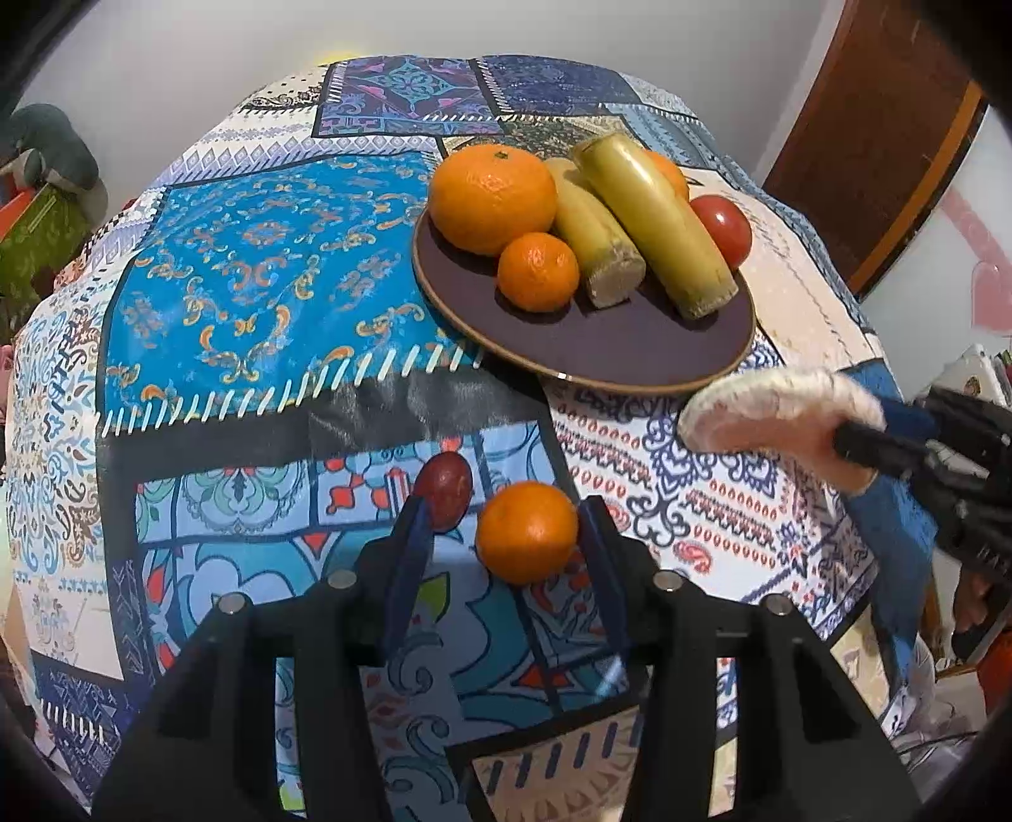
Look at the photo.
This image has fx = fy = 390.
Prompt: Which horizontal direction does the patchwork cloth seen at x=253, y=266 take toward the plate seen at x=608, y=355 in this image, right or left?
Response: Right

Prompt: If the dark red grape were slid to the plate seen at x=608, y=355, which way would it move in the image, down or up?
Response: Up

Prompt: If the gripper picked up the small orange seen at x=525, y=538, would it bring it closer to the camera or farther from the camera to place it at the plate seen at x=608, y=355?
Response: Farther

Prompt: The dark red grape is fixed in place; which horizontal direction should the patchwork cloth seen at x=253, y=266 be shifted to reach it?
Response: Right

Prompt: Left or right: which way does the tomato seen at x=721, y=228 travel to reach the dark red grape in this shot?
Response: Left

Prompt: Should the patchwork cloth seen at x=253, y=266 go down or up in the frame in order to reach the dark red grape?
Response: Down

